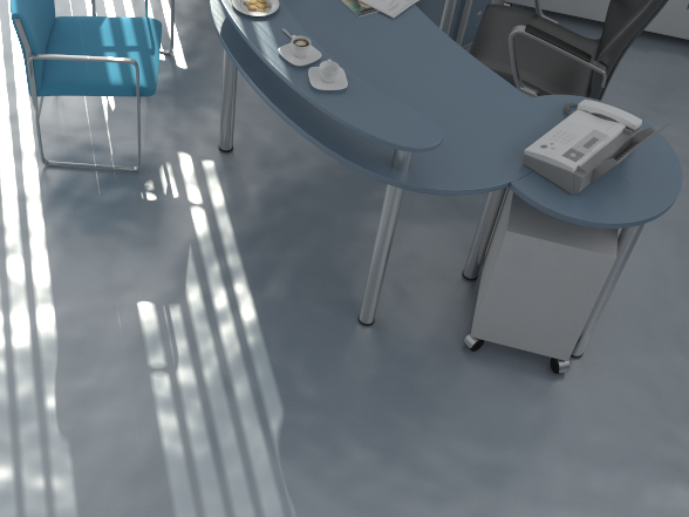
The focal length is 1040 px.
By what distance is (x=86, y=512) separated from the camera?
3129mm

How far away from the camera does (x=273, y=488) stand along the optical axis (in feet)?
10.7

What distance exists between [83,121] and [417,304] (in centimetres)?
164

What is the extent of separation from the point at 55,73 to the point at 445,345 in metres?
1.80

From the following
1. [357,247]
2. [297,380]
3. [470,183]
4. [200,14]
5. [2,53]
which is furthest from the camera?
[200,14]

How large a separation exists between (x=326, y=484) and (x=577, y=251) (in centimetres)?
109

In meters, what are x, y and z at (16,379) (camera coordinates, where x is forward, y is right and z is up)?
(3.43, -1.10, -0.41)

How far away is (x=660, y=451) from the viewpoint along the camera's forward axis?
11.7ft

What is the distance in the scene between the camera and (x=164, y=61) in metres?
4.71

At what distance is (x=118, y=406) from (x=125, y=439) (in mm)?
131

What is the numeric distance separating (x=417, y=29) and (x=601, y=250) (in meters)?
1.06

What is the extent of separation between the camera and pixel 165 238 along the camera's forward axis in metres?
3.96

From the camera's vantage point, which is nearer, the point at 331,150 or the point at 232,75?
the point at 331,150

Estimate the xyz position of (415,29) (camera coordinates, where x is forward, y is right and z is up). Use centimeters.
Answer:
(377, 25, 82)

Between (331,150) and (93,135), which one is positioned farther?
(93,135)

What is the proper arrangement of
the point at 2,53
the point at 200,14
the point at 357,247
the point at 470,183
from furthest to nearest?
the point at 200,14
the point at 2,53
the point at 357,247
the point at 470,183

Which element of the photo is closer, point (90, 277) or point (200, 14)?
point (90, 277)

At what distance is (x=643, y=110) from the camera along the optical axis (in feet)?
16.0

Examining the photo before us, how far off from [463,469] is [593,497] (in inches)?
16.8

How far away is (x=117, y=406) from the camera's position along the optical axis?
134 inches

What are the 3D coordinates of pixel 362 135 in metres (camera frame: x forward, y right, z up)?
(3.14, 0.05, 0.37)

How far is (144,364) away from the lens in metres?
3.54

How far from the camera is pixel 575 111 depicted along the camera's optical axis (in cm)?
346
